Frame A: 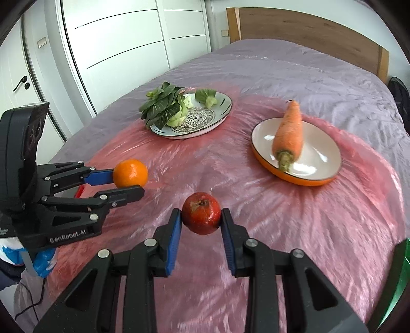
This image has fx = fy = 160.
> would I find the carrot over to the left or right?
right
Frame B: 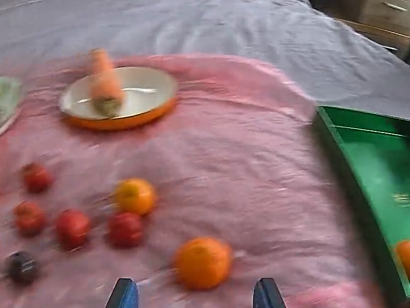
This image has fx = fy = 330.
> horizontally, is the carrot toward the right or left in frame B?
left
